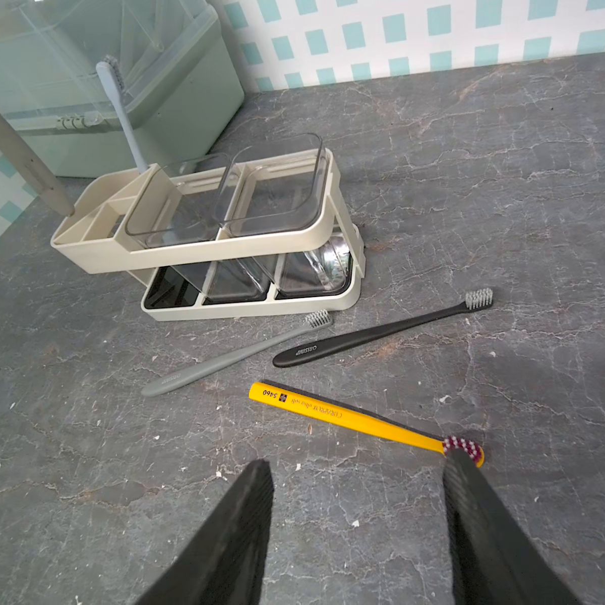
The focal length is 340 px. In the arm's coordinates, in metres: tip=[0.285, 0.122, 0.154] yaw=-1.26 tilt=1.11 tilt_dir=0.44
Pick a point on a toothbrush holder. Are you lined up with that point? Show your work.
Toothbrush holder: pixel (210, 252)
Going straight down, the gripper lands at: (413, 525)
Error right in the image ≈ -0.122 m
Error up in the image ≈ 0.155 m
Image right, in the arm's axes = (cos(yaw), sin(yaw)) = (cos(-1.26), sin(-1.26)) = (0.306, -0.952)
Image up, in the arm's axes = (-sin(yaw), cos(yaw)) = (0.952, 0.306)
Move = error right × image right + error up × image up = -0.122 × (0.306, -0.952) + 0.155 × (0.952, 0.306) = (0.110, 0.164) m
New position = tip + move = (0.285, 0.122) + (0.110, 0.164) = (0.395, 0.286) m
Length of the move = √(0.110² + 0.164²) = 0.197 m
Lined up (within 0.02 m)? 0.197 ≥ 0.02, so no
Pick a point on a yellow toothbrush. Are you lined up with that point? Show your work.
Yellow toothbrush: pixel (337, 416)
Going straight down, the gripper lands at: (413, 525)
Error right in the image ≈ -0.049 m
Error up in the image ≈ 0.064 m
Image right, in the arm's axes = (cos(yaw), sin(yaw)) = (cos(-1.26), sin(-1.26)) = (0.306, -0.952)
Image up, in the arm's axes = (-sin(yaw), cos(yaw)) = (0.952, 0.306)
Move = error right × image right + error up × image up = -0.049 × (0.306, -0.952) + 0.064 × (0.952, 0.306) = (0.046, 0.066) m
New position = tip + move = (0.285, 0.122) + (0.046, 0.066) = (0.331, 0.188) m
Length of the move = √(0.046² + 0.066²) = 0.080 m
Lined up (within 0.02 m)? 0.080 ≥ 0.02, so no
